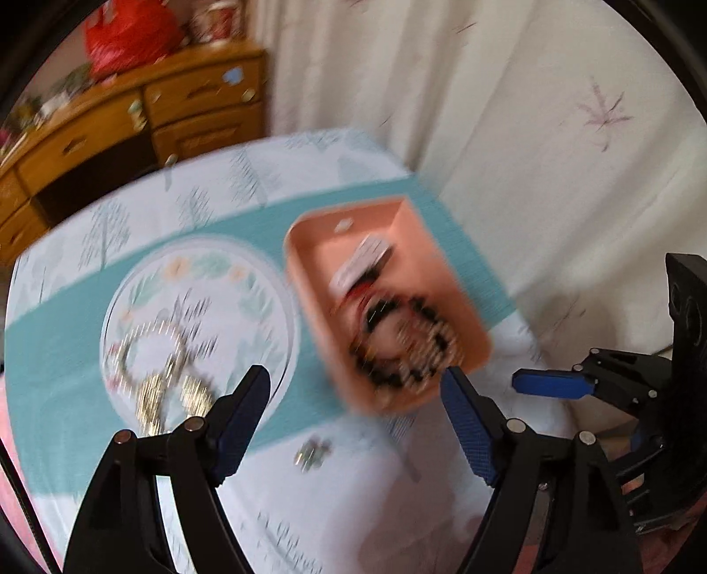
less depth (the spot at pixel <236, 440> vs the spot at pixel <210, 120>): the spot at pixel <236, 440>
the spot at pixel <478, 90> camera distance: 23.5 centimetres
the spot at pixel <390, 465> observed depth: 19.2 centimetres
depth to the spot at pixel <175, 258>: 23.5 centimetres
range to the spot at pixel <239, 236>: 26.0 centimetres
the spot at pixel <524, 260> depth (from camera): 26.2 centimetres
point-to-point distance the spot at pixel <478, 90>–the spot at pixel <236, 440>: 39.6 centimetres
